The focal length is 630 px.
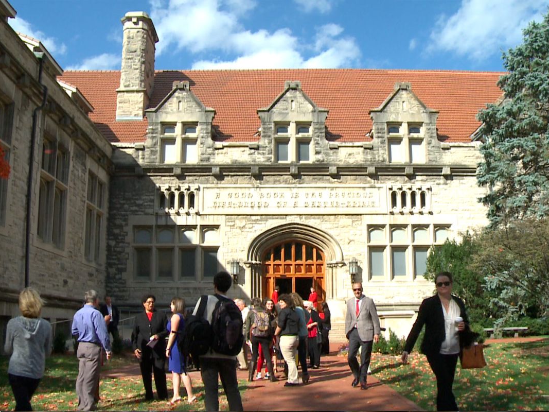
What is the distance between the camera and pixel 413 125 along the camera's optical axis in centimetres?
2113

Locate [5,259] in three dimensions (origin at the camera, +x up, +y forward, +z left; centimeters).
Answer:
(-110, 1294, 548)

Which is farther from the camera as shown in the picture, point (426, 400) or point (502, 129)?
point (502, 129)

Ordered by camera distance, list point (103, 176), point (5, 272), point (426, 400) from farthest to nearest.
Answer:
point (103, 176) → point (5, 272) → point (426, 400)

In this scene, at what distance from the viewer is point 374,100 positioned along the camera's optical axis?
2447 centimetres

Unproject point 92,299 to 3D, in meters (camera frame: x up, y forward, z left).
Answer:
(-1.13, 7.68, 2.21)

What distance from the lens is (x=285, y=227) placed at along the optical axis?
20247mm

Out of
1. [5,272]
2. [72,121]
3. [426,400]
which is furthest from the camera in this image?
[72,121]

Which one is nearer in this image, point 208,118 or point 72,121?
point 72,121

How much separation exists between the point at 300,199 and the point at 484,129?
6.07m

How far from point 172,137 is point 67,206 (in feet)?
17.6

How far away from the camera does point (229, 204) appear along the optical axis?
20394 millimetres

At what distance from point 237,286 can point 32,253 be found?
736 cm

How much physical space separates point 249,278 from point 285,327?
10057mm

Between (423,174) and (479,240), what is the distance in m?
7.37

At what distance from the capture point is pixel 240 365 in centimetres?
1252

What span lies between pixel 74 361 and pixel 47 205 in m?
4.93

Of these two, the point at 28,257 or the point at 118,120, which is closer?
the point at 28,257

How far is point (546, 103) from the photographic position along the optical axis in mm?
16867

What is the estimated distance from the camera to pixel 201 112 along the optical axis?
21.2m

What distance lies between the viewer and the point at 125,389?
979 cm

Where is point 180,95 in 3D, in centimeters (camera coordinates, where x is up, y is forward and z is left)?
(372, 2132, 316)

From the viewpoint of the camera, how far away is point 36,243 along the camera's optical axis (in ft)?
47.7
